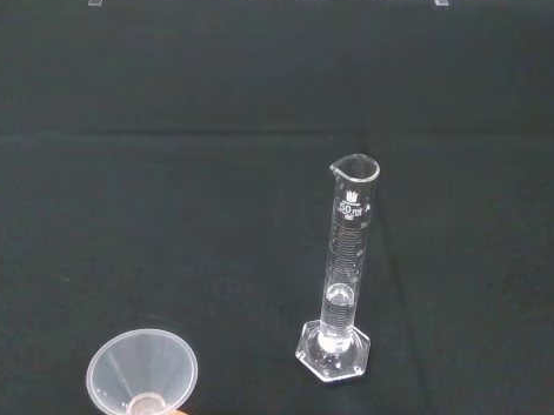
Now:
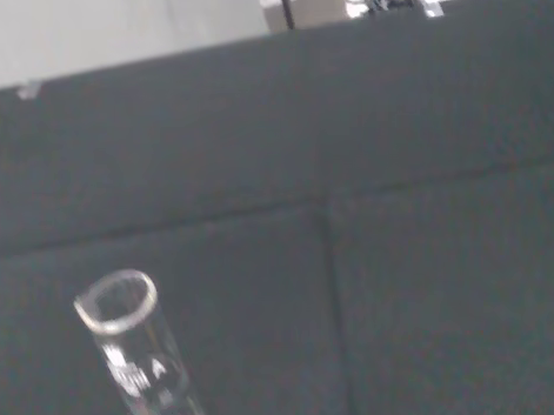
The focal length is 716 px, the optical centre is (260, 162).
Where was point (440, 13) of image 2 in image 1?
[446, 3]
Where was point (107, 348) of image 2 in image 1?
[349, 190]
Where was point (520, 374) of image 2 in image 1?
[505, 263]
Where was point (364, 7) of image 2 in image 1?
out of view
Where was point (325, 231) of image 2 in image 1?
[368, 155]
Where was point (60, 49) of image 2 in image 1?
out of view
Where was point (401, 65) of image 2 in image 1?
[419, 40]
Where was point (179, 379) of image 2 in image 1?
[370, 216]
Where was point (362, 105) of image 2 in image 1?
[390, 66]
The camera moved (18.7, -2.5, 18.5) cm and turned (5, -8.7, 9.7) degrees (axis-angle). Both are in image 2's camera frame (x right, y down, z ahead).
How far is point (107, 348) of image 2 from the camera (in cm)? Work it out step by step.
In image 1: (349, 190)
Lens distortion: small
Corrected for the turn = (349, 190) rotated by (-5, 8.7, -9.7) degrees = (472, 229)
Shift in x = 472 - 107 = 365 px
Pixels from centre = 472 - 260 = 212 px
Depth = (focal length · move right - pixels from centre · move ahead) / shift = (716 · 18.7 - 212 · 18.5) / 365 = (13389.2 - 3922) / 365 = 9467.2 / 365 = 25.9 cm
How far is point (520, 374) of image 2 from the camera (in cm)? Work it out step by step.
In image 1: (505, 263)
Lens distortion: small
Corrected for the turn = (505, 263) rotated by (-5, 8.7, -9.7) degrees = (659, 280)
Shift in x = 659 - 520 = 139 px
Pixels from centre = 659 - 260 = 399 px
Depth = (focal length · move right - pixels from centre · move ahead) / shift = (716 · 18.7 - 399 · 18.5) / 139 = (13389.2 - 7381.5) / 139 = 6007.7 / 139 = 43.2 cm
